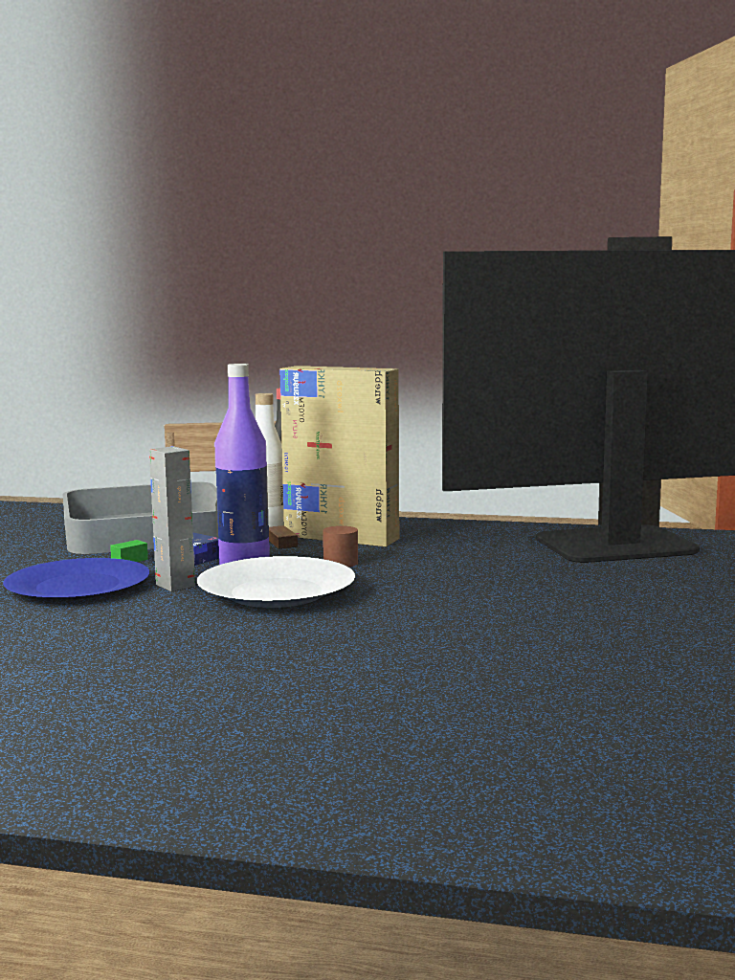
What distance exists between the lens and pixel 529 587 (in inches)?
58.66

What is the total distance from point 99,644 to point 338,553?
0.43 meters

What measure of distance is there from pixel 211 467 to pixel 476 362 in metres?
2.43

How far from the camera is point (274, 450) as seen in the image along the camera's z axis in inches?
71.42

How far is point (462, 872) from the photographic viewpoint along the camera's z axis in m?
0.78

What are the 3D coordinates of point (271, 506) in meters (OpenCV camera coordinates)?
(-0.165, 0.029, 1.830)

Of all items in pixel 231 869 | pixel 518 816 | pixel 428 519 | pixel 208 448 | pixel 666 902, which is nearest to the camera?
pixel 666 902

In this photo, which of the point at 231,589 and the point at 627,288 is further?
the point at 627,288

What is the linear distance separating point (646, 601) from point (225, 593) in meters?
0.56

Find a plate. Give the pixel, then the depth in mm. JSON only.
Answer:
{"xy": [276, 580], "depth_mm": 1521}

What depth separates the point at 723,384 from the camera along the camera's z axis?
169.3cm

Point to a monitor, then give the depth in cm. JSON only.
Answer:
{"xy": [590, 381], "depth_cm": 164.2}

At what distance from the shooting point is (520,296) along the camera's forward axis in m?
1.59

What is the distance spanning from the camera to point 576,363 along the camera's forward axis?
1632 millimetres

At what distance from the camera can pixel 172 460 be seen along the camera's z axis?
1455 mm

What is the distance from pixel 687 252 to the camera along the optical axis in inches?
64.43

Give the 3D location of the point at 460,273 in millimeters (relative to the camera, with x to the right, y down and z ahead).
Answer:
(137, -317, 1565)

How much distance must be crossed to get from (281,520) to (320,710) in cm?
79.7

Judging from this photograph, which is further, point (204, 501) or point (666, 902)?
point (204, 501)
